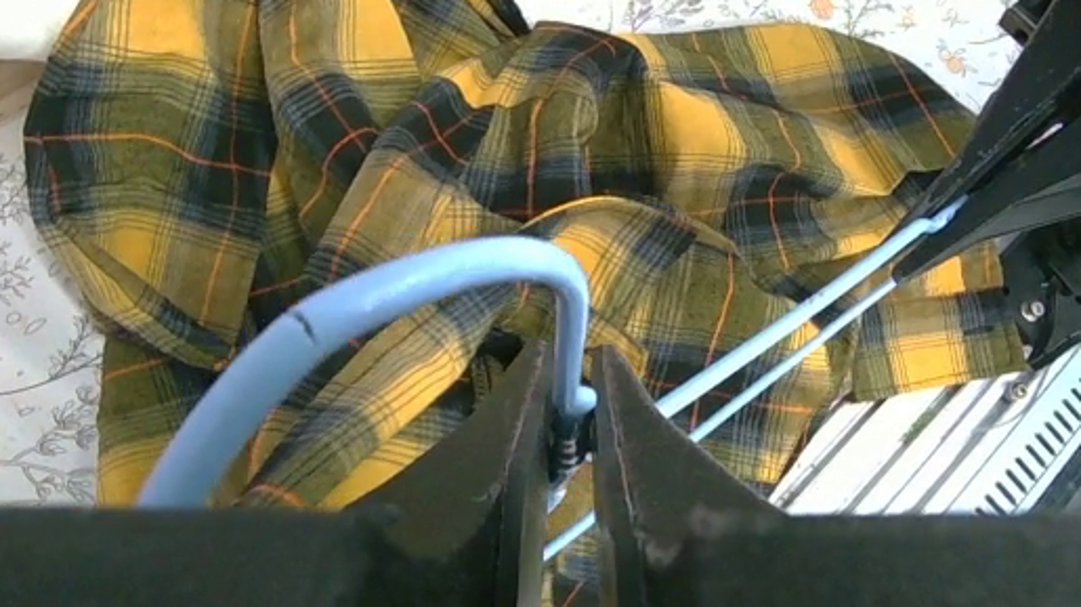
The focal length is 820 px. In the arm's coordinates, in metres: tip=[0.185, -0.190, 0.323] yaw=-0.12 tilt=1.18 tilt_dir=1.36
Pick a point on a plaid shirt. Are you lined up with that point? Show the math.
Plaid shirt: pixel (297, 91)
Spot straight below the gripper: (447, 448)
Gap right in the picture ≈ -0.087 m
Gap up in the picture ≈ 0.166 m
Picture right, in the arm's axes = (cos(yaw), sin(yaw)) = (cos(-0.12), sin(-0.12)) = (0.993, -0.120)
Picture up, in the arm's axes = (-sin(yaw), cos(yaw)) = (0.120, 0.993)
Move = gap right × picture right + gap up × picture up = -0.087 × (0.993, -0.120) + 0.166 × (0.120, 0.993) = (-0.066, 0.175) m
Target = tip + move = (0.185, -0.190) + (-0.066, 0.175) = (0.119, -0.015) m
Length of the move = √((-0.066)² + 0.175²) = 0.187 m
Lined up (within 0.02 m)? 0.187 ≥ 0.02, so no
